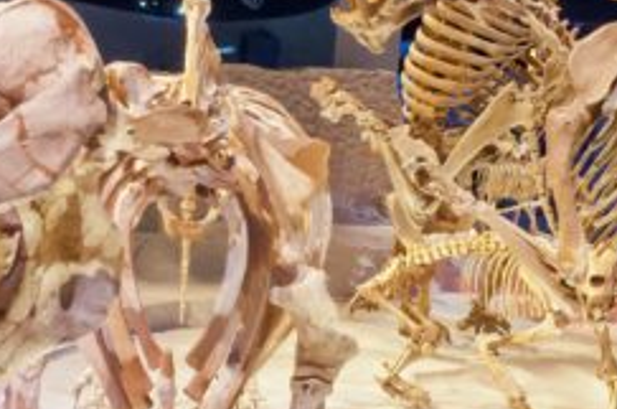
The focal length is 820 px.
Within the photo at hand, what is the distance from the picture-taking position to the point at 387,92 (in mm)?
8596

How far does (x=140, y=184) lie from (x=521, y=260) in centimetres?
137

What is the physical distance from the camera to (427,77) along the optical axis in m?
3.46

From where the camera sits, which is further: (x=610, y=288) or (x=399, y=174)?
(x=399, y=174)

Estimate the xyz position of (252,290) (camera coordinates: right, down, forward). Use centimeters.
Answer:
(-17, 27, 255)

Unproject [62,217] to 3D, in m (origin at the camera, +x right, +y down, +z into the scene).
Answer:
(-0.46, 0.02, 1.55)

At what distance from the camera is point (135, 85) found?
2105 millimetres

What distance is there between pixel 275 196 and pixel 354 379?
3.40 metres

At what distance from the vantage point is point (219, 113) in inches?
90.3

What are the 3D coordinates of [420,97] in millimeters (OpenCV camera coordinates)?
(484, -462, 3591)

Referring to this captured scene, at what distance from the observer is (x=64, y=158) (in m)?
1.37

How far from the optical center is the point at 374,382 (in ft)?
18.2

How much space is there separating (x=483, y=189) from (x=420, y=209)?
2819 millimetres

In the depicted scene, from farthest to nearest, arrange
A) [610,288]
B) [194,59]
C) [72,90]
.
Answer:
[610,288], [194,59], [72,90]

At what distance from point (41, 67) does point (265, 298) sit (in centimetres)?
129

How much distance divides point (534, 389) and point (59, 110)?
4.84 meters

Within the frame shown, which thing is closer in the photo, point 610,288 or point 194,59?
point 194,59

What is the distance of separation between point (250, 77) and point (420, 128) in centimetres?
457

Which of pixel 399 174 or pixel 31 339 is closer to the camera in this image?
pixel 31 339

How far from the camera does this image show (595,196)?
3037mm

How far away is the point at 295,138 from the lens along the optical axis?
268 centimetres

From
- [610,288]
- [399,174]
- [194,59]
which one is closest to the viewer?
[194,59]

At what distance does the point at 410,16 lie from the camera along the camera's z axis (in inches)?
124
